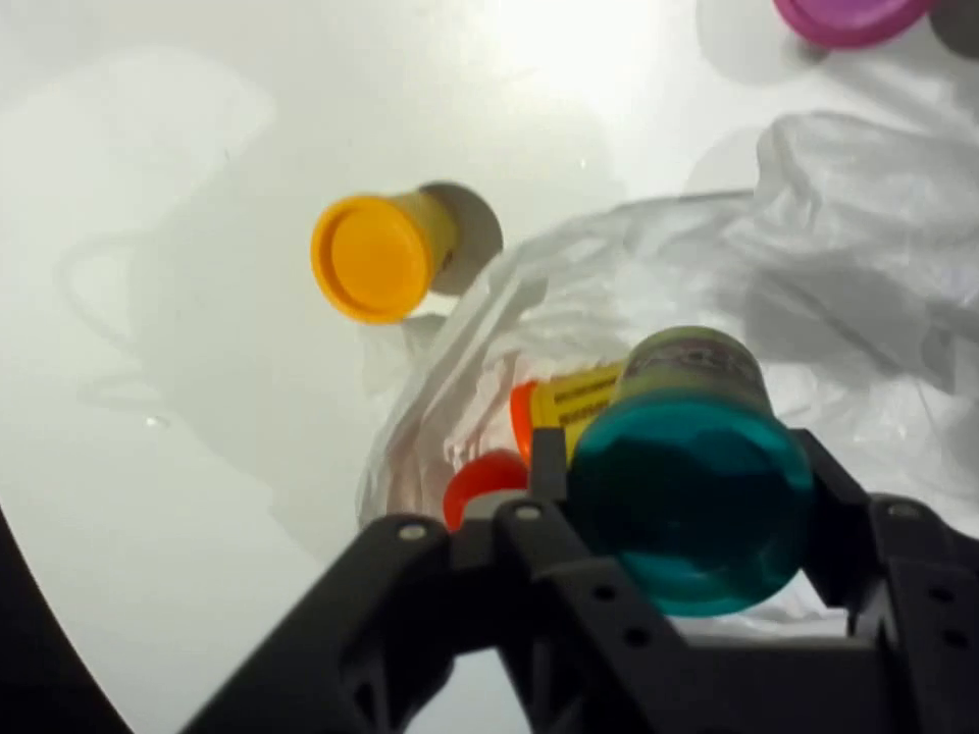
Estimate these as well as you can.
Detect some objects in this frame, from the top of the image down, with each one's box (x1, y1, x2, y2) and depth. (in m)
orange lid container: [310, 192, 458, 323], 0.297 m
orange lid container: [509, 363, 622, 464], 0.315 m

